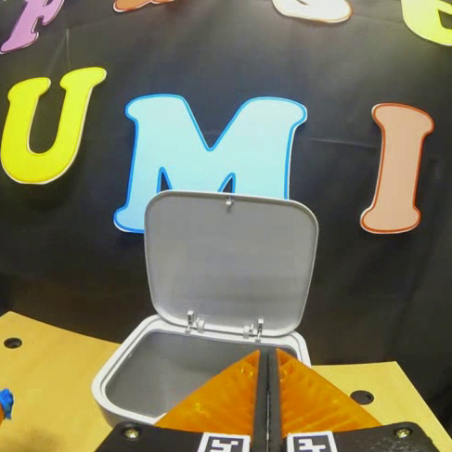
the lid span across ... 19 cm
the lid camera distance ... 31 cm
